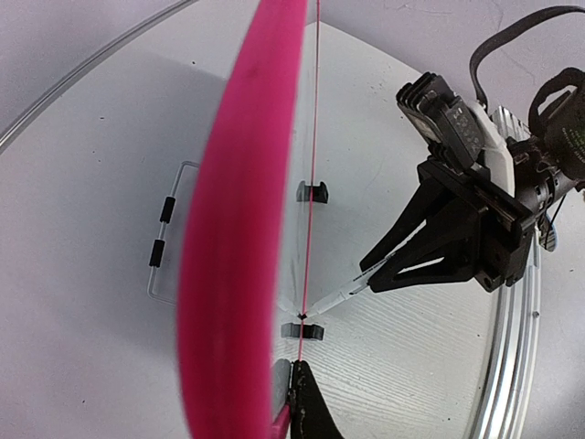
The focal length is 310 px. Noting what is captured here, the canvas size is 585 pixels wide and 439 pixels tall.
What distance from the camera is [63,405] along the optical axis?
20.2cm

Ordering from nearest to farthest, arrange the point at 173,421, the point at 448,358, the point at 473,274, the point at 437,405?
the point at 473,274 → the point at 173,421 → the point at 437,405 → the point at 448,358

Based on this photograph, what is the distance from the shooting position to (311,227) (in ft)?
1.136

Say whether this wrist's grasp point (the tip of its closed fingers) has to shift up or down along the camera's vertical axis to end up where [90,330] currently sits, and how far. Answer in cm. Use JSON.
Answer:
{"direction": "down", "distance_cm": 5.9}

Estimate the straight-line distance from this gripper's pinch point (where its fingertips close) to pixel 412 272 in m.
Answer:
0.136

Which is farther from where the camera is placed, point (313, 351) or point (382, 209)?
point (382, 209)

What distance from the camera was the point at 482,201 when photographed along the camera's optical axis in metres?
0.166

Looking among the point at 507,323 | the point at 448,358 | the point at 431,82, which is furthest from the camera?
the point at 507,323

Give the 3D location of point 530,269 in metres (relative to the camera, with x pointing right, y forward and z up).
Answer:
(0.393, 0.385, -0.088)

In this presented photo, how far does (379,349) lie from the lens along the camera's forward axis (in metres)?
0.298

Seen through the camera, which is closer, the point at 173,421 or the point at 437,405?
the point at 173,421

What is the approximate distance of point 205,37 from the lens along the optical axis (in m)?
0.470

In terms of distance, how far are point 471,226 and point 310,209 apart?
21.0 cm

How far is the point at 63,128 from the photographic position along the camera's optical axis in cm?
33.0

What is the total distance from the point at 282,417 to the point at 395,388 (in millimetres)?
284

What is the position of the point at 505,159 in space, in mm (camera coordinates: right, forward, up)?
(128, 148, 32)

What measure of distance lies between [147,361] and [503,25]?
78.2 cm

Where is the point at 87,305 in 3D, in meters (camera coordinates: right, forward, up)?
(-0.192, 0.252, -0.089)

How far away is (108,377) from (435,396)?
343 mm

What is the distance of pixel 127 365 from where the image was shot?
9.39 inches

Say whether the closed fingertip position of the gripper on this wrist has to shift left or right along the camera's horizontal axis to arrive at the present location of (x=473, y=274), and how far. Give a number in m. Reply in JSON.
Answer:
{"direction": "right", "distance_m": 0.134}

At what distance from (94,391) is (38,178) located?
0.251m

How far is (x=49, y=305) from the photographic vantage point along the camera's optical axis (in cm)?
24.0

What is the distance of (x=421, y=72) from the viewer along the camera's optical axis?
60.3 centimetres

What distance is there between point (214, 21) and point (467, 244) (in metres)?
0.559

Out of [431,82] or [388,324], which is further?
[388,324]

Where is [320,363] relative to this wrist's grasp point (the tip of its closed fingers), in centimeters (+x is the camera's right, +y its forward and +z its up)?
(3.4, 18.6, -9.4)
